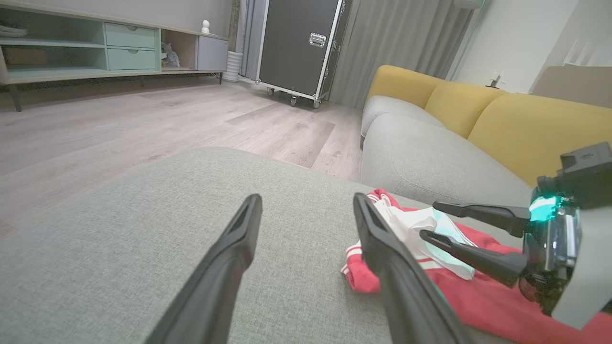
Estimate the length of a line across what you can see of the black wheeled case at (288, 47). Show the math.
Actual span ≈ 70.9 cm
Endpoints: (262, 44), (330, 54)
Span in pixels = sqrt((330 - 262)^2 + (54 - 44)^2) = 69 px
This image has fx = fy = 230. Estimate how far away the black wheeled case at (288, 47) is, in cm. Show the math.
Distance from the camera = focal length * actual span / span in pixels = 230 * 70.9 / 69 = 236.3 cm
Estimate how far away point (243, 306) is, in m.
0.18
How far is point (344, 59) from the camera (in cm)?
325.7
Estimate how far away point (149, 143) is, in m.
1.15
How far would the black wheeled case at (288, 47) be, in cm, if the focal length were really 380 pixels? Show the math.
Distance from the camera = focal length * actual span / span in pixels = 380 * 70.9 / 69 = 390.5 cm
